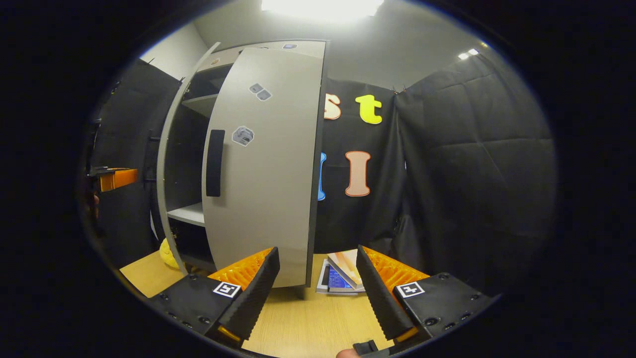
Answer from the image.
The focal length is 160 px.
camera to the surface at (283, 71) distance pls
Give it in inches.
Close to 11 inches.

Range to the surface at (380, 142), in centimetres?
That's 95 centimetres.

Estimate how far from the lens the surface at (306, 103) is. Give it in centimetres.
32 centimetres, roughly.

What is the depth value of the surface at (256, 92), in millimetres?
It's about 270 millimetres away.

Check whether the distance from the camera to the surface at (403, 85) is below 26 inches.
nope

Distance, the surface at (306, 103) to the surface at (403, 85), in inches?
I get 44 inches.

